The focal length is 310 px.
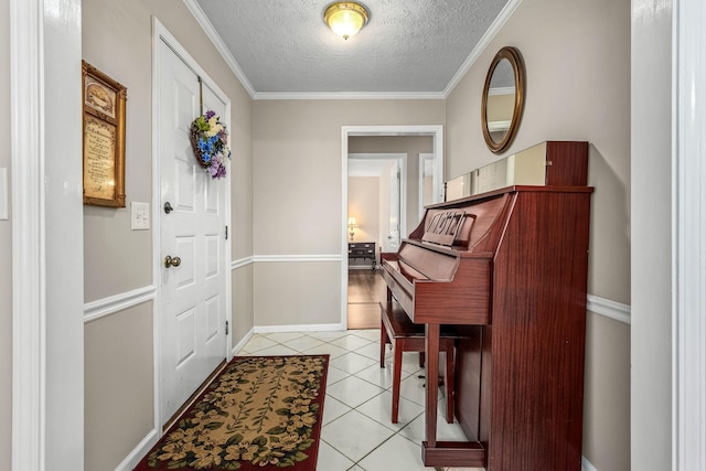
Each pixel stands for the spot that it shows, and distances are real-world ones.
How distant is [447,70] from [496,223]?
6.72 ft

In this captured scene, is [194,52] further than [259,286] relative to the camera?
No

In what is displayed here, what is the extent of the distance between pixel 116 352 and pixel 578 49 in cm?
235

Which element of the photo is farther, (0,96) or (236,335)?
(236,335)

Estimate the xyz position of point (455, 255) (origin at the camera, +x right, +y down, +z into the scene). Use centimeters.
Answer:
(43, 8, 131)

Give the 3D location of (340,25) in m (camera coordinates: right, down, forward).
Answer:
(-0.08, -1.33, 1.96)

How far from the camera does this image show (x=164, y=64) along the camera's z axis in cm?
162

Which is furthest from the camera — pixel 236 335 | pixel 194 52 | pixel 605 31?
pixel 236 335

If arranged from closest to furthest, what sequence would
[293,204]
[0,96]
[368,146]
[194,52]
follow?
1. [0,96]
2. [194,52]
3. [293,204]
4. [368,146]

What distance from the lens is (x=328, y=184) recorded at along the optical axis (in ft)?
10.5

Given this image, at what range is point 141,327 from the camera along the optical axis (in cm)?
143

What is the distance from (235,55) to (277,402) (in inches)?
101

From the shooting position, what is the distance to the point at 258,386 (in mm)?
2078

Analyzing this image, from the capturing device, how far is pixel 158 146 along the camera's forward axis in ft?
5.06

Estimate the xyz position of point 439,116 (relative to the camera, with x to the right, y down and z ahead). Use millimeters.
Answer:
(892, -1227, 3164)

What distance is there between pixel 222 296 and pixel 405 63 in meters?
2.42

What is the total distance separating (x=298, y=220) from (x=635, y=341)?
2.74m

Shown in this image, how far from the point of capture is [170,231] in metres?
1.67

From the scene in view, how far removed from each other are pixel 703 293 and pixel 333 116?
296 cm

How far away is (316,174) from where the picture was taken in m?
3.18

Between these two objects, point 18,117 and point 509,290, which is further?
point 509,290

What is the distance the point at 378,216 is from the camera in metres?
8.58

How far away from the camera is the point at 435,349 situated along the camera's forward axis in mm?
1337
